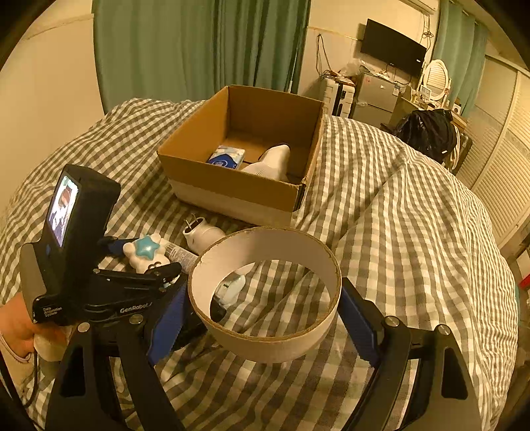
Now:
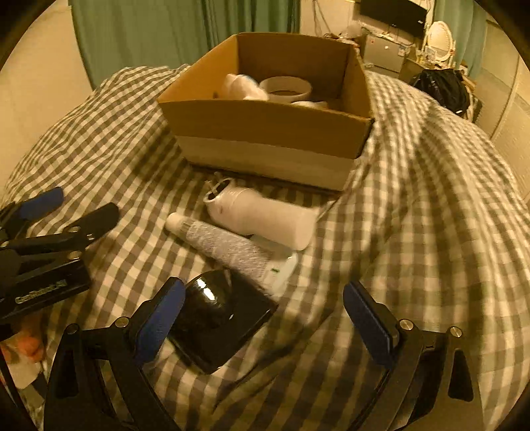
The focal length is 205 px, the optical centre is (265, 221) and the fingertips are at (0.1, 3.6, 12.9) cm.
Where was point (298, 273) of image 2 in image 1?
[246, 291]
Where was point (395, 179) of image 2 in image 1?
[338, 224]
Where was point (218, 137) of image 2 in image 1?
[197, 187]
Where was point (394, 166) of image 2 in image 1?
[340, 214]
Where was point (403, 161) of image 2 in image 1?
[351, 209]
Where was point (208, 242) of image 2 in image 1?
[183, 262]
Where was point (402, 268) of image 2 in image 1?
[310, 289]
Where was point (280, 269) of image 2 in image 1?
[229, 285]
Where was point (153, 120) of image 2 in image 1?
[153, 158]
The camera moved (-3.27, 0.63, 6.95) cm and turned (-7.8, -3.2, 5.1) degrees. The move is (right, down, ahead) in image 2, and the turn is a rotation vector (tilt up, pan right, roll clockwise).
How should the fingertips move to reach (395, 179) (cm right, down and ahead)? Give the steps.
In image 1: (338, 224)
Lens distortion: too large to triangulate
Depth by eye ≈ 19.5 cm
Right of the camera ≈ 14.8 cm
Down from the camera ≈ -4.9 cm
Offset = (right, down, depth) - fingertips = (14.8, -4.9, 19.5) - (0.1, 3.6, 12.9) = (14.7, -8.5, 6.6) cm
Would the fingertips close on that exact spot? no
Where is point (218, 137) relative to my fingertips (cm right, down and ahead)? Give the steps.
In image 1: (197, 187)
Lens distortion: too large to triangulate
Depth by eye ≈ 16.6 cm
Right of the camera ≈ -4.1 cm
Down from the camera ≈ -7.4 cm
Offset = (right, down, depth) - fingertips = (-4.1, -7.4, 16.6) - (0.1, 3.6, 12.9) = (-4.2, -11.0, 3.7) cm
Would the fingertips close on that exact spot? no
